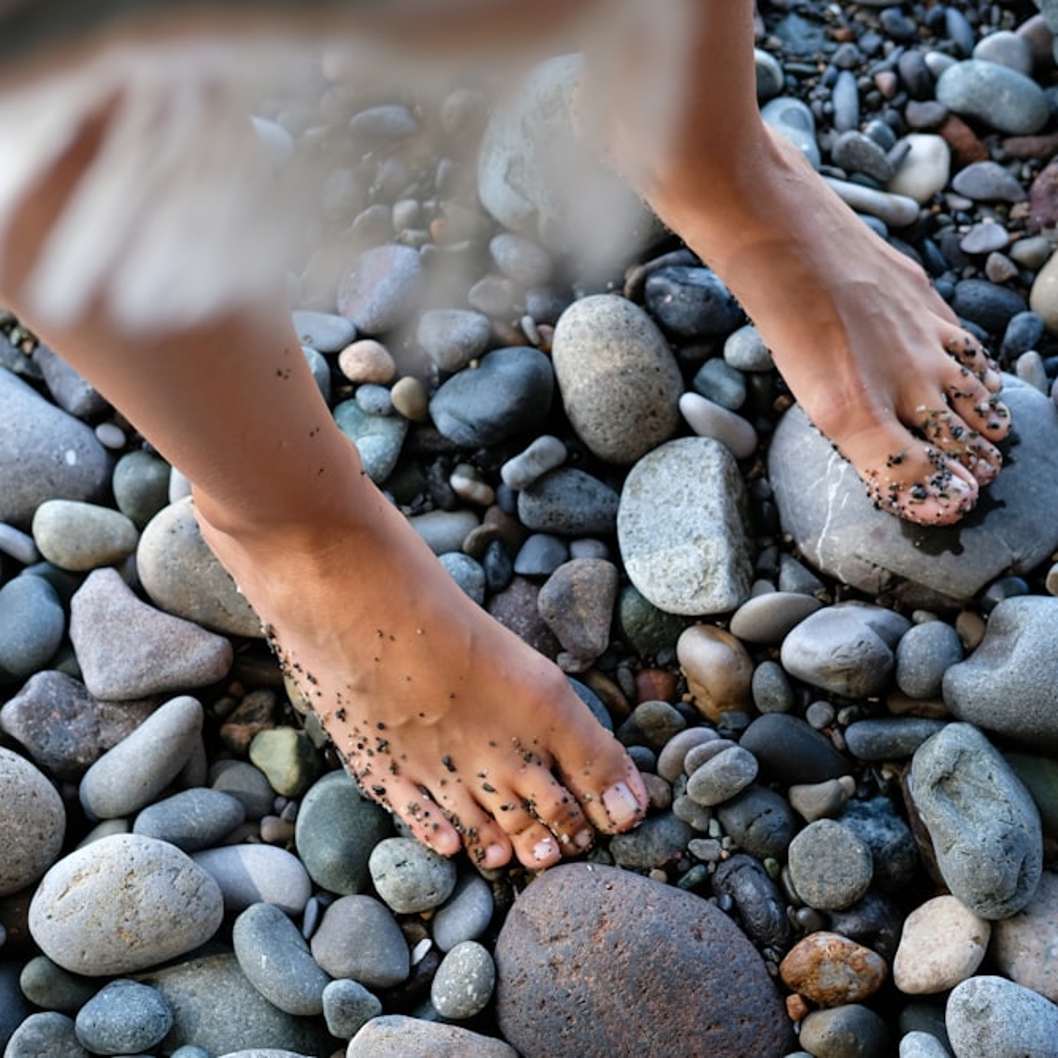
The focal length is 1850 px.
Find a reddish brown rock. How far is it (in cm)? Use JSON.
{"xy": [831, 969], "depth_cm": 71.8}
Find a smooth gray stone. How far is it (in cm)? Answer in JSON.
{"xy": [919, 548], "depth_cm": 79.2}
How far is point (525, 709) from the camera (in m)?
0.755
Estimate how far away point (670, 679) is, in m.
0.812
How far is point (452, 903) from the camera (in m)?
0.763
